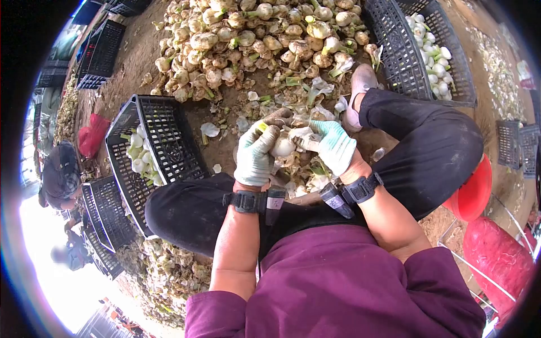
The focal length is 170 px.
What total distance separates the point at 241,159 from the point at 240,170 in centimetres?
1.8

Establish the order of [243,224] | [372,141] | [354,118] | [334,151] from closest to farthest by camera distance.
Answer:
[334,151], [243,224], [354,118], [372,141]

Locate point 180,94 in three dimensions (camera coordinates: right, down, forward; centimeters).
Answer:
(-36.9, -27.6, 47.6)

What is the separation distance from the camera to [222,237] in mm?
279

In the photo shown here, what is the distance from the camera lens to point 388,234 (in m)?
0.230

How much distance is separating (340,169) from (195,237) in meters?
0.289

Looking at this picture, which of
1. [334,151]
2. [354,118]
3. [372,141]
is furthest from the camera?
[372,141]

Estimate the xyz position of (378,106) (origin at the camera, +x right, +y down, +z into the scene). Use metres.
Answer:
(0.237, -0.174, 0.376)

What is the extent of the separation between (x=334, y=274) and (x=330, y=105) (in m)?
0.503

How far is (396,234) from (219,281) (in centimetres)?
29.3

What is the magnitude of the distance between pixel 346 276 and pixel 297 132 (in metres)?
0.212

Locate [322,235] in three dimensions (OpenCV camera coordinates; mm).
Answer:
(59, 101, 268)

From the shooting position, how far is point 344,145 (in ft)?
0.802

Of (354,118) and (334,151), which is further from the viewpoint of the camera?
(354,118)

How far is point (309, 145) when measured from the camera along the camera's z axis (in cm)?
26.4

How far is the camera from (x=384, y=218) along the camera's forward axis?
23.4 centimetres

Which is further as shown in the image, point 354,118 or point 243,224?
point 354,118

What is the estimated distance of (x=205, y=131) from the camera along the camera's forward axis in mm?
576

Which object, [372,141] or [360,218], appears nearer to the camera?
[360,218]

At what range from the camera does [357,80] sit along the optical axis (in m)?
0.456

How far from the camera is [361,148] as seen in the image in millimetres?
572

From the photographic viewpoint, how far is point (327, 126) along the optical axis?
0.859ft

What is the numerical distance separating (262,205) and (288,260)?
106 mm
